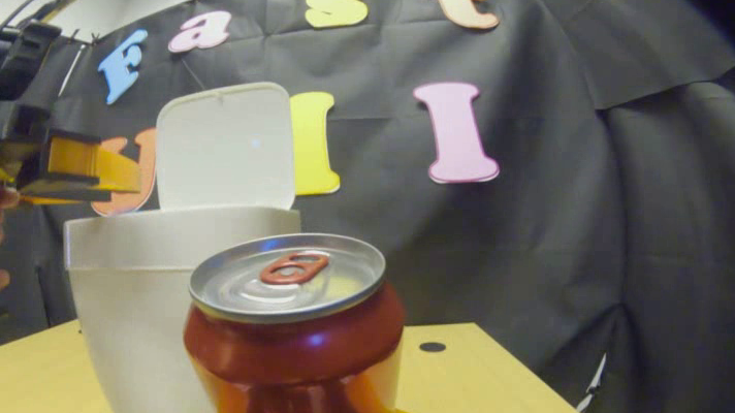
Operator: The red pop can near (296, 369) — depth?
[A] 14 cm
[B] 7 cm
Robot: [B]
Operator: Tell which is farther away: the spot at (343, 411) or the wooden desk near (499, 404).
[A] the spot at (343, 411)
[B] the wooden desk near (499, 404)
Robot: [B]
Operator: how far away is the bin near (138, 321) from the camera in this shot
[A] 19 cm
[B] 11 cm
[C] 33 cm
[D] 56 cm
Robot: [A]
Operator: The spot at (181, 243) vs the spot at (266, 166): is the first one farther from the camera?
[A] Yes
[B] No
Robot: [B]
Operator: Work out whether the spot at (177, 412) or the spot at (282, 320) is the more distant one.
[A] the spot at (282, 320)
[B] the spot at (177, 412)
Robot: [B]
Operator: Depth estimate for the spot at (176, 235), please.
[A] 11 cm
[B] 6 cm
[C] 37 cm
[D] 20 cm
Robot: [D]
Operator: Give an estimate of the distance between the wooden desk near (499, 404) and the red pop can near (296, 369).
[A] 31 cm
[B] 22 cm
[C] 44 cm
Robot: [C]
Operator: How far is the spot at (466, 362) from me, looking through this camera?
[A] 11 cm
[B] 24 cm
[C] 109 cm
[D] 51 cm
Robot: [D]
